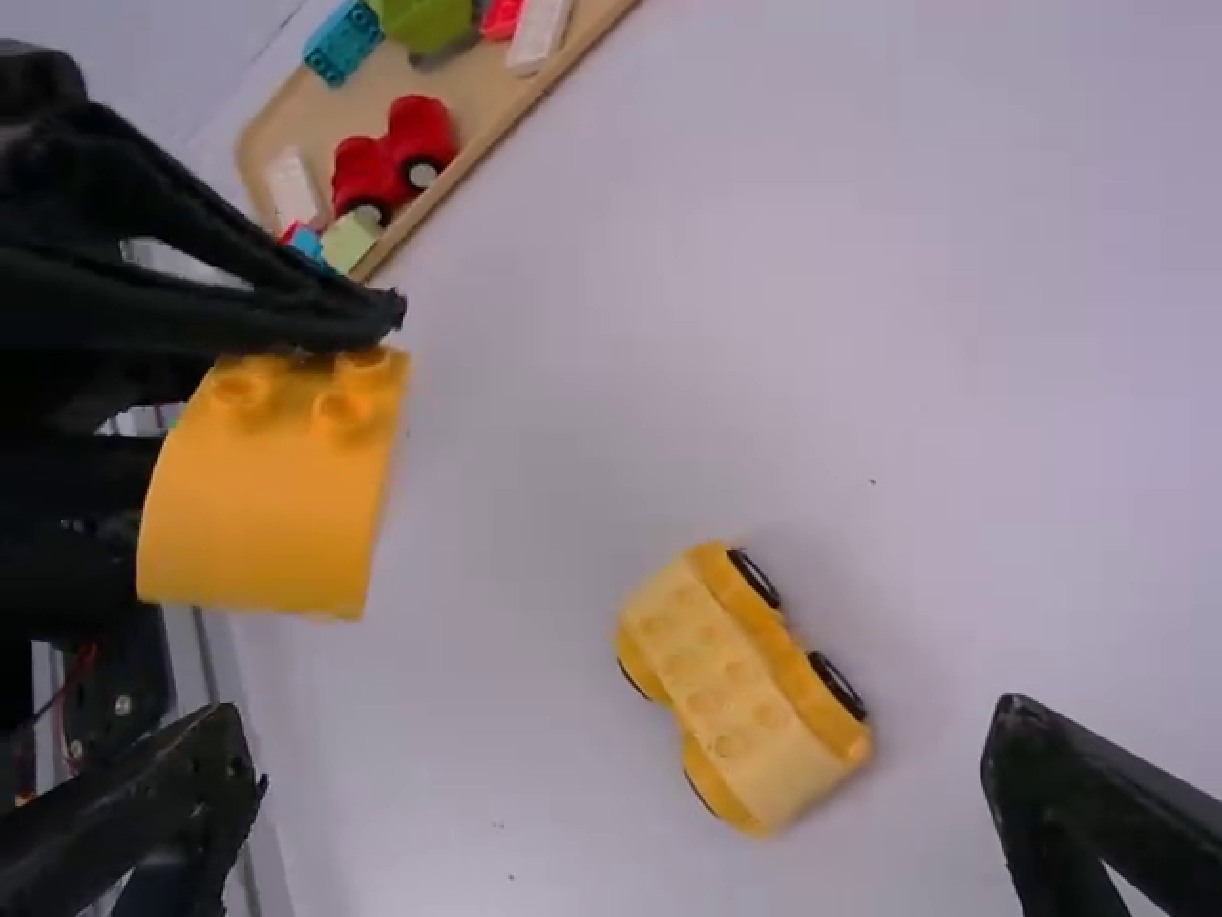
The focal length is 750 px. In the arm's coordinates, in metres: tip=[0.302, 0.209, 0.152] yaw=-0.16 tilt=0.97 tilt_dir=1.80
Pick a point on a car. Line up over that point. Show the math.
Car: pixel (774, 730)
Going straight down, the gripper lands at: (898, 777)
Gap right in the image ≈ -0.029 m
Gap up in the image ≈ 0.014 m
Image right, in the arm's axes = (cos(yaw), sin(yaw)) = (cos(-0.16), sin(-0.16)) = (0.987, -0.159)
Image up, in the arm's axes = (-sin(yaw), cos(yaw)) = (0.159, 0.987)
Move = gap right × image right + gap up × image up = -0.029 × (0.987, -0.159) + 0.014 × (0.159, 0.987) = (-0.026, 0.018) m
Target = tip + move = (0.302, 0.209) + (-0.026, 0.018) = (0.276, 0.227) m
Distance to move = √((-0.026)² + 0.018²) = 0.032 m
Lined up to begin with (within 0.02 m)? 0.032 ≥ 0.02, so no
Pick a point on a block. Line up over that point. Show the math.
Block: pixel (270, 482)
Going straight down, the gripper lands at: (898, 777)
Gap right in the image ≈ -0.046 m
Gap up in the image ≈ 0.036 m
Image right, in the arm's axes = (cos(yaw), sin(yaw)) = (cos(-0.16), sin(-0.16)) = (0.987, -0.159)
Image up, in the arm's axes = (-sin(yaw), cos(yaw)) = (0.159, 0.987)
Move = gap right × image right + gap up × image up = -0.046 × (0.987, -0.159) + 0.036 × (0.159, 0.987) = (-0.040, 0.043) m
Target = tip + move = (0.302, 0.209) + (-0.040, 0.043) = (0.262, 0.252) m
Distance to move = √((-0.040)² + 0.043²) = 0.059 m
Lined up to begin with (within 0.02 m)? 0.059 ≥ 0.02, so no
